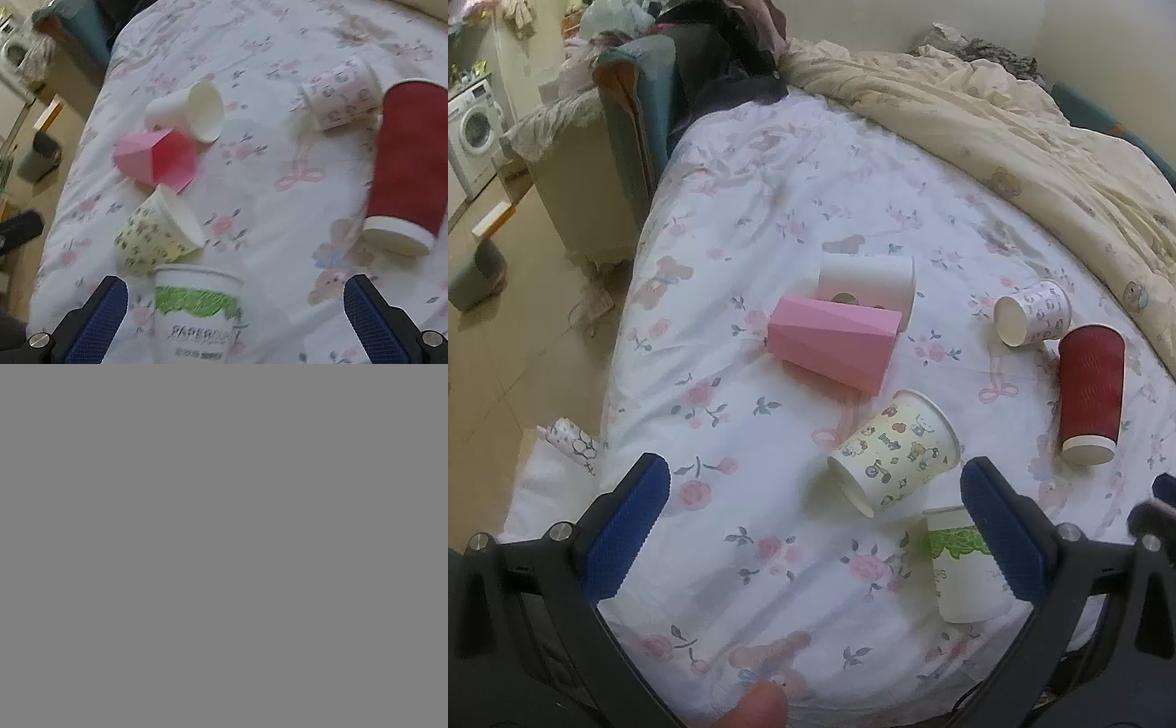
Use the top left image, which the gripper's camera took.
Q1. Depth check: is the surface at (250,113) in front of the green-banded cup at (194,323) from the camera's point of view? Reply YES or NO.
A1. NO

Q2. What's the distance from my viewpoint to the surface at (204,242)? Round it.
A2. 11 inches

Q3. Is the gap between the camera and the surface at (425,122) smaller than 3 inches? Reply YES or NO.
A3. NO

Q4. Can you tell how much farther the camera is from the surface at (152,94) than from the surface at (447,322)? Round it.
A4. 11 inches

